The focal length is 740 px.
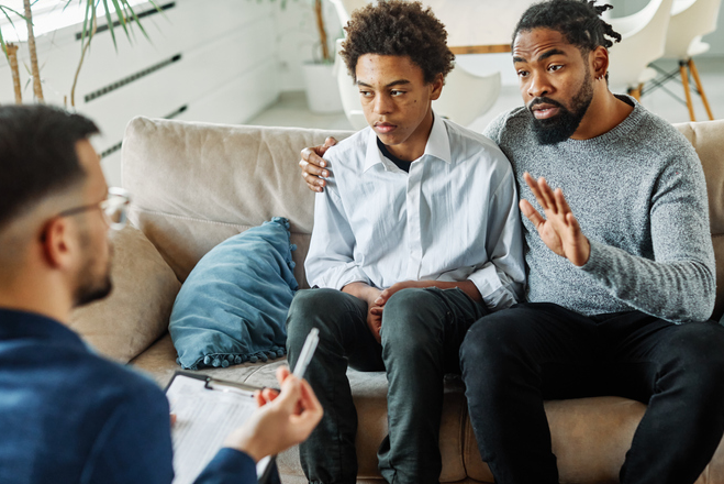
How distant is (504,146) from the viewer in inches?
68.3

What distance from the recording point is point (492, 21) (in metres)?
3.58

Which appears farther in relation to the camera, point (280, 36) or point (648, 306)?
point (280, 36)

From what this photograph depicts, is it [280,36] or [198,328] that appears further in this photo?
[280,36]

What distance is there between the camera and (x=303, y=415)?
0.92 meters

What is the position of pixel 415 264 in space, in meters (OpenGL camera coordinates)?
(0.12, -0.05, -1.71)

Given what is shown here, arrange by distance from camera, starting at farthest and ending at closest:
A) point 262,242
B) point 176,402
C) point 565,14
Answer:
point 262,242 > point 565,14 > point 176,402

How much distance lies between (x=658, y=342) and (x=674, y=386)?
0.38 feet

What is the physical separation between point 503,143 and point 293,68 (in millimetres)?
4545

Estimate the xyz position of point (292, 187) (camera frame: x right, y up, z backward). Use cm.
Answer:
(-19, 15, -201)

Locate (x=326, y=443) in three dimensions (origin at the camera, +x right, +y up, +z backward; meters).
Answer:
(-0.07, -0.40, -1.47)

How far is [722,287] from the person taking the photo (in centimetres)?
178

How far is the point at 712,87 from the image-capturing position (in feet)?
17.0

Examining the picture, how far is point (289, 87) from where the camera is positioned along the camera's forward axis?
20.1 ft

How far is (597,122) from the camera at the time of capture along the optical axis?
1596 mm

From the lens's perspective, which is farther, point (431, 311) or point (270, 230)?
point (270, 230)

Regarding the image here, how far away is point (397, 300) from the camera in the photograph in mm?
1518

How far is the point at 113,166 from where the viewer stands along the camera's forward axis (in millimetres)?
3692

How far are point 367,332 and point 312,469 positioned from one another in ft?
1.03

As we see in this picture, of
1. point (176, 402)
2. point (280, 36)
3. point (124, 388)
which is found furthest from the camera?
point (280, 36)

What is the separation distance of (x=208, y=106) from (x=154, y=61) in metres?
0.67

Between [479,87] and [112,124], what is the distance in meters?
1.82

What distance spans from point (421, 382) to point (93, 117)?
2654 millimetres
